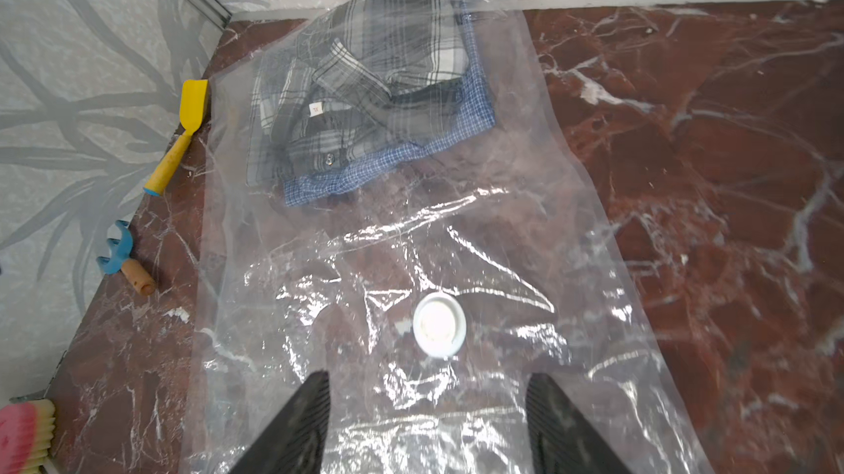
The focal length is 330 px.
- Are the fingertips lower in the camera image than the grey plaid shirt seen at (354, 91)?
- Yes
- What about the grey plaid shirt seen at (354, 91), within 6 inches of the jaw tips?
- No
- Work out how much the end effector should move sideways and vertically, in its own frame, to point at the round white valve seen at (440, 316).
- Right by 12 millimetres, down by 157 millimetres
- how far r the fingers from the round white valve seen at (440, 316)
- 240 millimetres
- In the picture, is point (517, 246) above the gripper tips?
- Yes
